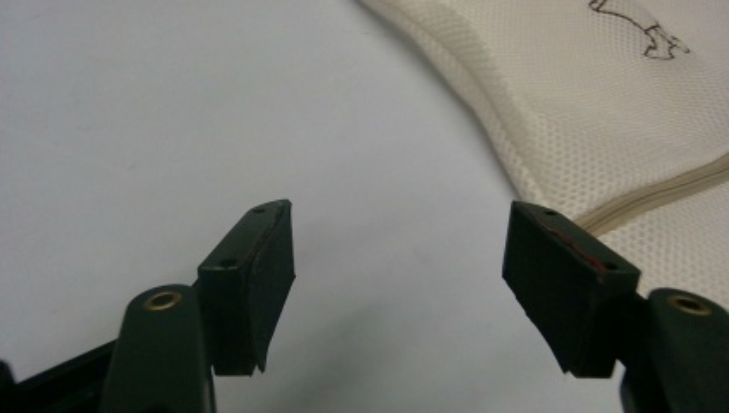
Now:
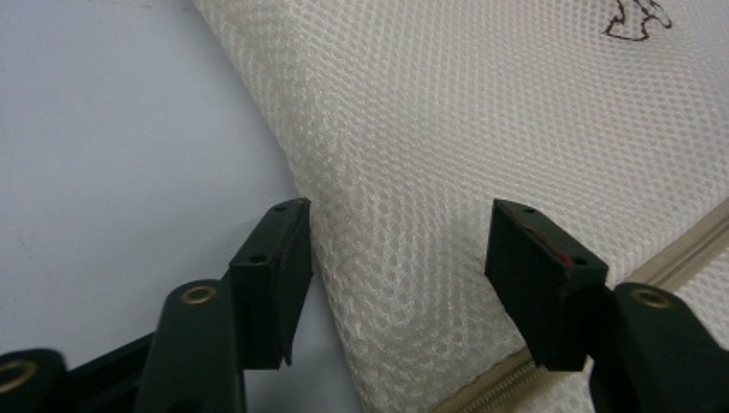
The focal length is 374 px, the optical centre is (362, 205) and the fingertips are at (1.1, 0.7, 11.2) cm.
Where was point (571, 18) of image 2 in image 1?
[619, 45]
